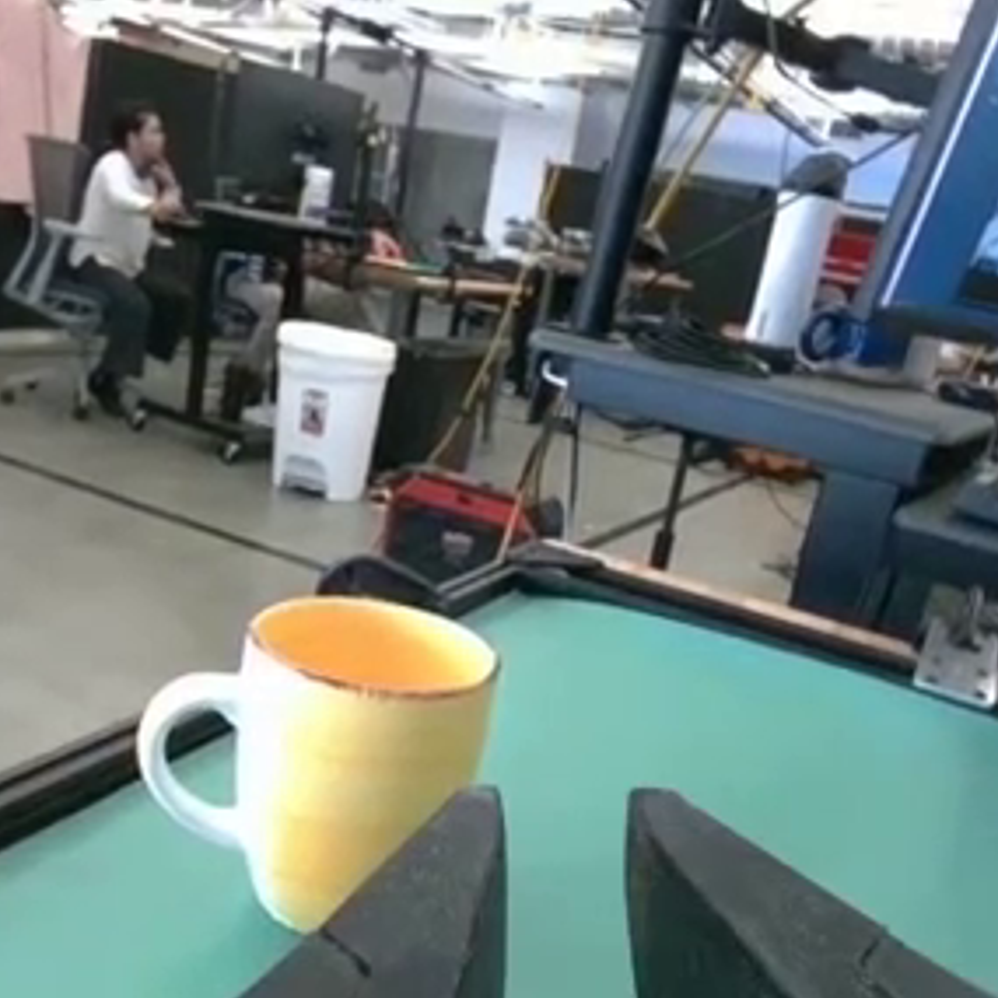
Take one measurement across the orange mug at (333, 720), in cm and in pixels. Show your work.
Physical span ≈ 11.8 cm
Edges: (206, 839), (445, 617)
Apparent span = √((445 - 206)² + (839 - 617)²) = 326 px
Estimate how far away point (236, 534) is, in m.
3.953
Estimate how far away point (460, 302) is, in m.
4.929
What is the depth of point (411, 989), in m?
0.067
